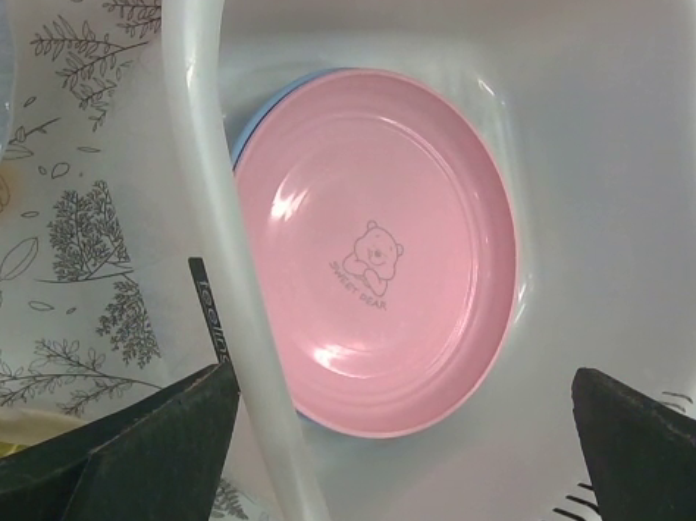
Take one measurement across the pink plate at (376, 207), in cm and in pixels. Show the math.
True size: about 20.1 cm
Opposite edges: (338, 71), (433, 423)
Size in the image = sqrt((433 - 338)^2 + (423 - 71)^2) = 365 px
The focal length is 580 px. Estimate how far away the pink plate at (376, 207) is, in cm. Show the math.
Distance from the camera = focal length * true size / size in the image = 580 * 20.1 / 365 = 31.9 cm
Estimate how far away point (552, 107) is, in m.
0.402
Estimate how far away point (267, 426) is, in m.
0.151
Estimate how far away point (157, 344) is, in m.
0.267
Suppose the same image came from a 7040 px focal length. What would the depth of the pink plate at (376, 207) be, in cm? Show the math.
Distance from the camera = focal length * true size / size in the image = 7040 * 20.1 / 365 = 387.7 cm
